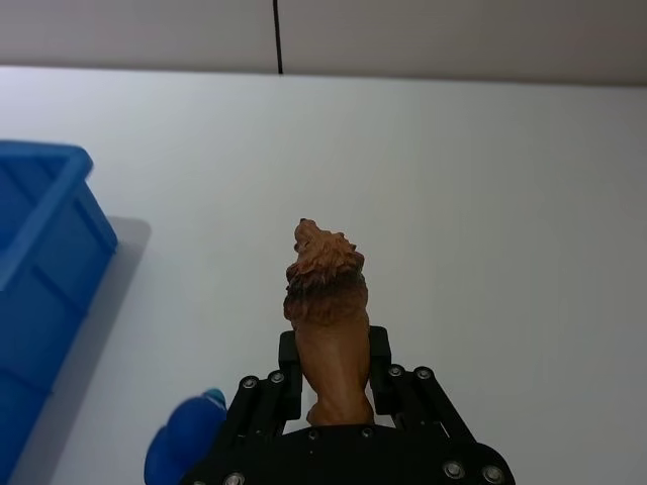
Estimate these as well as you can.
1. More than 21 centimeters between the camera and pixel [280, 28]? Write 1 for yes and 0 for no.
1
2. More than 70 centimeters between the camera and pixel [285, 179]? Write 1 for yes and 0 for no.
0
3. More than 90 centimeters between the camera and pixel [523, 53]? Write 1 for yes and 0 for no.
0
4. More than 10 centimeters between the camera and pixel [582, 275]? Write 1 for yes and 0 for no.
1
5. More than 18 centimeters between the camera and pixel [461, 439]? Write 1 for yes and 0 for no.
0
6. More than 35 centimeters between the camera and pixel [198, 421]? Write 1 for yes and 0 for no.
0
